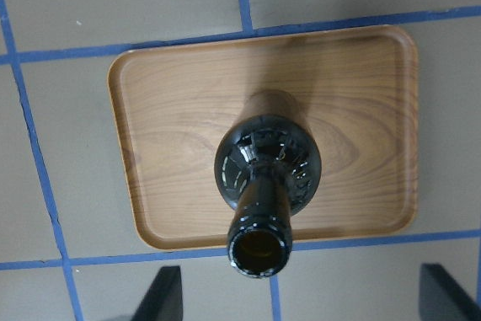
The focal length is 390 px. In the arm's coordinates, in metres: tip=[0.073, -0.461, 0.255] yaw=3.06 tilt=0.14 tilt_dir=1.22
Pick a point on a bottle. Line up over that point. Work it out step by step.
Bottle: pixel (268, 163)
Going straight down, the gripper lands at: (292, 197)
Error right in the picture: about -0.015 m
Error up in the picture: about 0.023 m
Picture right, in the arm's axes = (cos(yaw), sin(yaw)) = (cos(3.06), sin(3.06)) = (-0.997, 0.082)
Picture up, in the arm's axes = (-sin(yaw), cos(yaw)) = (-0.082, -0.997)
Move = error right * picture right + error up * picture up = -0.015 * (-0.997, 0.082) + 0.023 * (-0.082, -0.997) = (0.013, -0.024) m
Goal = tip + move = (0.073, -0.461) + (0.013, -0.024) = (0.086, -0.485) m
Distance to move = sqrt(0.013^2 + (-0.024)^2) = 0.027 m
Already lined up (within 0.02 m)? 0.027 >= 0.02, so no
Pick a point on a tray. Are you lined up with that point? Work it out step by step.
Tray: pixel (178, 97)
Going straight down, the gripper lands at: (292, 197)
Error right in the picture: about -0.114 m
Error up in the picture: about 0.036 m
Picture right, in the arm's axes = (cos(yaw), sin(yaw)) = (cos(3.06), sin(3.06)) = (-0.997, 0.082)
Picture up, in the arm's axes = (-sin(yaw), cos(yaw)) = (-0.082, -0.997)
Move = error right * picture right + error up * picture up = -0.114 * (-0.997, 0.082) + 0.036 * (-0.082, -0.997) = (0.111, -0.045) m
Goal = tip + move = (0.073, -0.461) + (0.111, -0.045) = (0.184, -0.506) m
Distance to move = sqrt(0.111^2 + (-0.045)^2) = 0.120 m
Lined up (within 0.02 m)? 0.120 >= 0.02, so no
